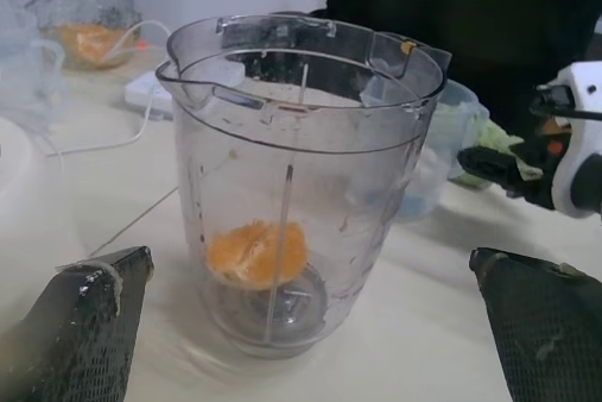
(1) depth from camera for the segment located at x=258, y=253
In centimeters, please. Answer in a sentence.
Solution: The z-distance from the camera to the segment located at x=258, y=253 is 22 centimeters.
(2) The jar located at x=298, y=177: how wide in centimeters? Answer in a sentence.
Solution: The width of the jar located at x=298, y=177 is 11 centimeters.
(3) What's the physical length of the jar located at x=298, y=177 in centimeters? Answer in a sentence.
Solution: In real life, the jar located at x=298, y=177 is about 18 centimeters long.
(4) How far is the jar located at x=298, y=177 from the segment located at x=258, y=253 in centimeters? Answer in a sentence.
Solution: From the jar located at x=298, y=177 to the segment located at x=258, y=253 it is 5 centimeters.
